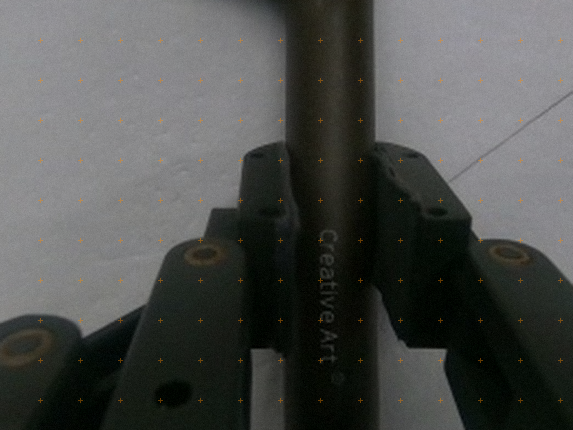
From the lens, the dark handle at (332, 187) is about 3.5 inches away.
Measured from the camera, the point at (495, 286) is 2.8 inches away.
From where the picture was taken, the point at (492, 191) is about 4.3 inches away.
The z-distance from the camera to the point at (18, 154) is 4.3 inches.
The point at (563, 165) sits 4.4 inches from the camera.
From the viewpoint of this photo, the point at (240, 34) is 4.4 inches away.
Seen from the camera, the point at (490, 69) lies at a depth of 4.4 inches.
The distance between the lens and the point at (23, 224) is 4.3 inches.
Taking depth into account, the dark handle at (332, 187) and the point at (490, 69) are 2.1 inches apart.
